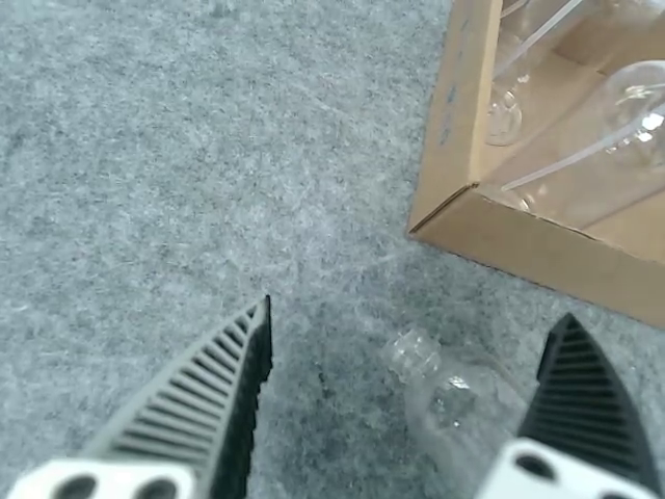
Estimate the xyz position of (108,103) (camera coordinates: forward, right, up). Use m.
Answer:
(0.182, -0.087, 0.058)

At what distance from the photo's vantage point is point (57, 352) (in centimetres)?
15.3

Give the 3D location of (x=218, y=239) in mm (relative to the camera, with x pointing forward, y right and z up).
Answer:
(175, -42, 5)

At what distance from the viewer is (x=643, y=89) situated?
0.480 feet

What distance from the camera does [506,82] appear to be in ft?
0.73

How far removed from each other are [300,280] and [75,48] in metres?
0.13

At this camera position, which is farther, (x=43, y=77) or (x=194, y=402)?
(x=43, y=77)

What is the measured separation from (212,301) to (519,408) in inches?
4.78

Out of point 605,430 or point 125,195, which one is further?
point 125,195

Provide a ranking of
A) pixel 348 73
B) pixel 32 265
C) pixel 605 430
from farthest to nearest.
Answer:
pixel 348 73, pixel 32 265, pixel 605 430

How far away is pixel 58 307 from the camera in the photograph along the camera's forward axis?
157 millimetres

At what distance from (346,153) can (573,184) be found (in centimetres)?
8.7

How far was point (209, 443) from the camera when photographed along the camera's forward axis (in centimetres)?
8.3

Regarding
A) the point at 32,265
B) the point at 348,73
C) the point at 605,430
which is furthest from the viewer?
the point at 348,73

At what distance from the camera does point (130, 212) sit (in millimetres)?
171

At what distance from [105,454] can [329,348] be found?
0.10 meters

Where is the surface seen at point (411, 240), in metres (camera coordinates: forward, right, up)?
(0.191, 0.032, 0.005)

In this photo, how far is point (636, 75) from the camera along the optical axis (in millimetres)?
150

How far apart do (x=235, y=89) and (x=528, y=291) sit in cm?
14.8

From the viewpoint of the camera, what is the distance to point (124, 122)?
18.1cm

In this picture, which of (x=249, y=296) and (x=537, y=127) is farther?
(x=537, y=127)

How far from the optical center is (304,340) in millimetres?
170

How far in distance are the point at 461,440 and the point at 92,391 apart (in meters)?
0.13
